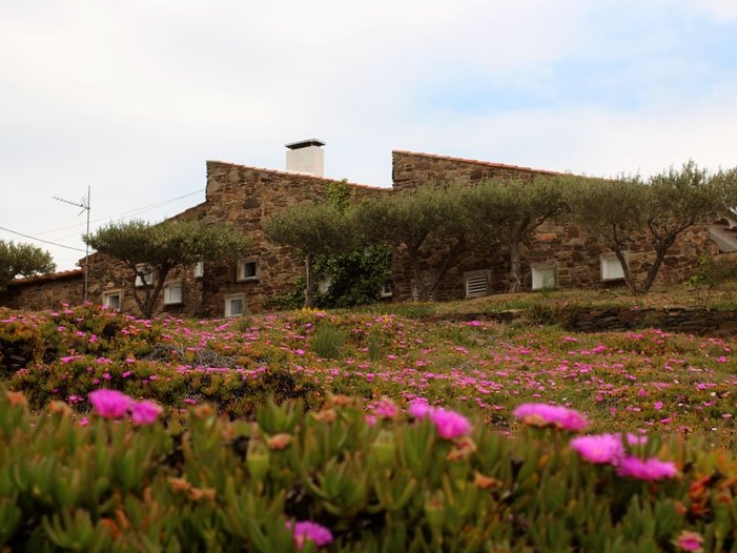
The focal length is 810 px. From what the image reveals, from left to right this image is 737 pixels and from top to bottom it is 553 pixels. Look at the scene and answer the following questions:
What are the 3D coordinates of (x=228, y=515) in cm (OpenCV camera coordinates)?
(-34, 58, 196)

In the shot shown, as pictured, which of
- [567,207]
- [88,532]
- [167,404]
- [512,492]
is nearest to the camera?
[88,532]

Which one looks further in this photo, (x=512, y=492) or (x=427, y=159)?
(x=427, y=159)

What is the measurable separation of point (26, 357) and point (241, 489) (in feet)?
30.6

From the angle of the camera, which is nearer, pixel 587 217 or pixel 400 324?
pixel 400 324

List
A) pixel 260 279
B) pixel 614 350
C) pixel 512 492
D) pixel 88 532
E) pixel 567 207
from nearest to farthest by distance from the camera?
pixel 88 532, pixel 512 492, pixel 614 350, pixel 567 207, pixel 260 279

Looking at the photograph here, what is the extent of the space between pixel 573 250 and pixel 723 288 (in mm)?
5815

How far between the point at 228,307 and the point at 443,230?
9.23 metres

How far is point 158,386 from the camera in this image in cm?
886

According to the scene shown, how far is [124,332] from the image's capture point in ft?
36.7

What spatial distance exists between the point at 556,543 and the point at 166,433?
3.80 ft

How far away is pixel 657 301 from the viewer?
61.5ft

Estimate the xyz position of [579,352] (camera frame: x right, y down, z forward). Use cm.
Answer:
(369, 133, 1412)

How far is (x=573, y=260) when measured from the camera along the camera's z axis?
81.5 feet

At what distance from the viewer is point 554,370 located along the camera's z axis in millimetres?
12612

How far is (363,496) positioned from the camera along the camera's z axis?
2028 millimetres

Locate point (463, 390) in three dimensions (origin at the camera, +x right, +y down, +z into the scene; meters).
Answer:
(1.22, 1.47, 10.43)

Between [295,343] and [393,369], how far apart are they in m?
2.36

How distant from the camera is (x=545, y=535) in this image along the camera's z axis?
2.05m

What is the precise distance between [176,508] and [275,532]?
328mm

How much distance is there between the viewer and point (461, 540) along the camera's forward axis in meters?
2.03

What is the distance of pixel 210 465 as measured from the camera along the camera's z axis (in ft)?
7.13

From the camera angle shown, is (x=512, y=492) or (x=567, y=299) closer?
(x=512, y=492)
